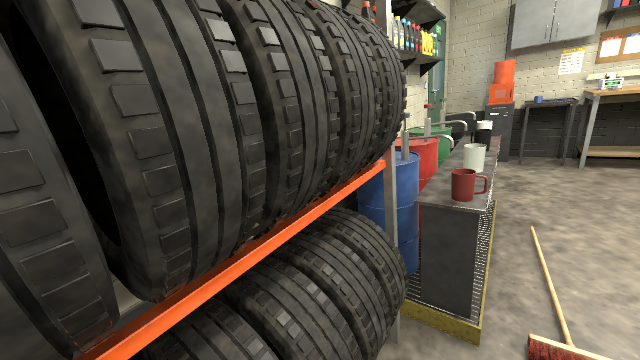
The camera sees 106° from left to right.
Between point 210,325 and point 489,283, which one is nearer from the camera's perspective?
point 210,325

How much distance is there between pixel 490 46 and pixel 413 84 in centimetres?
199.4

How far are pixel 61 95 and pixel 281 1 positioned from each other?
0.53 m

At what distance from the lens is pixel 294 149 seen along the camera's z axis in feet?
1.29

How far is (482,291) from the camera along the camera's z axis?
54.22 inches

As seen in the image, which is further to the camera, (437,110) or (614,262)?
(437,110)

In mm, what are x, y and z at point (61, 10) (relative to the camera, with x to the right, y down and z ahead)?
(-208, -137, 196)

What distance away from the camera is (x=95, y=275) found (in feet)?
0.75

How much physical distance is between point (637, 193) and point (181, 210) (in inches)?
151.81

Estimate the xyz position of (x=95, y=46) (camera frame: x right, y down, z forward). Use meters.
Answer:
(-0.182, -0.109, 0.197)

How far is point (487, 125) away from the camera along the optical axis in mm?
2052

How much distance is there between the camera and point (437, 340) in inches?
49.67

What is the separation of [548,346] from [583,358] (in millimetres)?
111

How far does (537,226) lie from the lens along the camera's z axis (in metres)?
2.06

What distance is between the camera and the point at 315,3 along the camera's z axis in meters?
0.52

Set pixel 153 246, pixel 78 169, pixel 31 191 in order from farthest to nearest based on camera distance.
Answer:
pixel 78 169 → pixel 153 246 → pixel 31 191

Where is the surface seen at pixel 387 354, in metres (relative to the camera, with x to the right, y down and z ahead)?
(0.342, 0.883, 1.227)

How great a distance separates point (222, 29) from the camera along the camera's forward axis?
292mm

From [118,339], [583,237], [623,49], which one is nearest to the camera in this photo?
[118,339]

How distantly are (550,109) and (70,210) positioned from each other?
4848 millimetres

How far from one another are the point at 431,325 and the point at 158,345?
4.338ft

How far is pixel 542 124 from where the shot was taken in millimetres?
3532

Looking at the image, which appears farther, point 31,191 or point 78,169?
point 78,169
